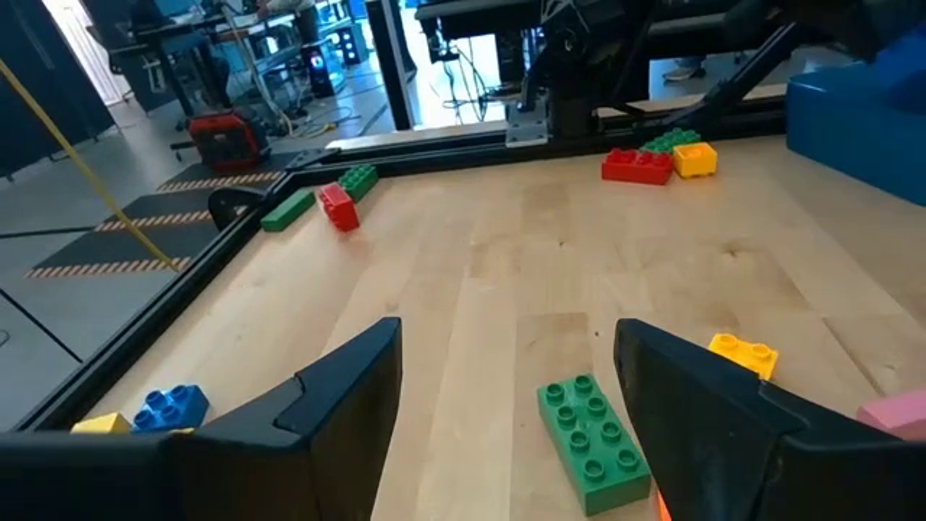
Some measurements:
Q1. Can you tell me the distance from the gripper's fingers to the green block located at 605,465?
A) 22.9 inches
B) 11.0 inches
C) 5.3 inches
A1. C) 5.3 inches

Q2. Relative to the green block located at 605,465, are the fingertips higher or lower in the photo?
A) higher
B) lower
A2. A) higher

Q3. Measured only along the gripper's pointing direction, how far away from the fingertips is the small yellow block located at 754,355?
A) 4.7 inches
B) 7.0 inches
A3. A) 4.7 inches

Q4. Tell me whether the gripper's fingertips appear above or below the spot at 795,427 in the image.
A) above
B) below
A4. A) above

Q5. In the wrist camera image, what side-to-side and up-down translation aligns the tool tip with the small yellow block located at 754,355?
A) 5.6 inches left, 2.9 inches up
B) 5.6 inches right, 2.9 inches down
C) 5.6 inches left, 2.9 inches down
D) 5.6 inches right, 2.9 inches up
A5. B) 5.6 inches right, 2.9 inches down

